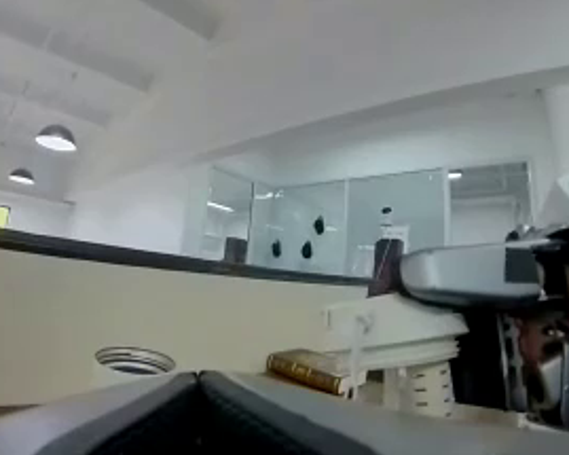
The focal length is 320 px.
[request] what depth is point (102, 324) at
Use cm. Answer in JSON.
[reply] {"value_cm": 50.3}
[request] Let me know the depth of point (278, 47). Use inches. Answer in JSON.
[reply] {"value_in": 118.3}
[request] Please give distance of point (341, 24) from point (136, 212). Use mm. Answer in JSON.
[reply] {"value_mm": 3617}
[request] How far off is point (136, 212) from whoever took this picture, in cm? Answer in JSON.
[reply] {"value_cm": 436.2}
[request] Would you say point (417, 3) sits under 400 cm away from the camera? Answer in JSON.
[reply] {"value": true}
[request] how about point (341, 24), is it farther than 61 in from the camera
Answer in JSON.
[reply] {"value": true}
